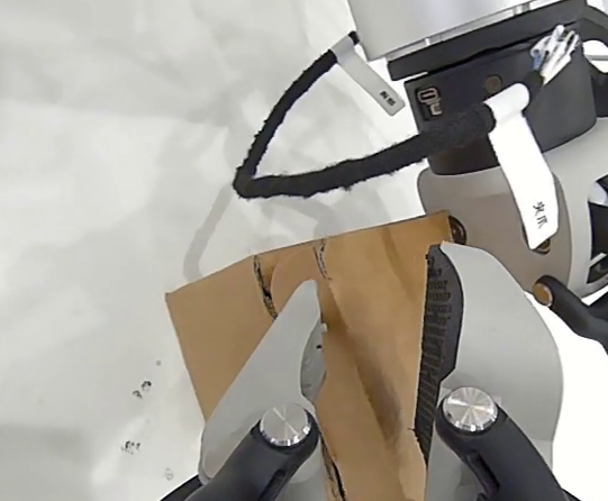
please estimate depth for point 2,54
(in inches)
Around 8.2in
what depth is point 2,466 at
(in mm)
Around 185mm
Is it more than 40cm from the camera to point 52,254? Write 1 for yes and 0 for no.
0
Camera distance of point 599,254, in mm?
Around 176mm
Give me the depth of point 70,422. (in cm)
Around 19.6cm
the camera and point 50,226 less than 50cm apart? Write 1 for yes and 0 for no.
1
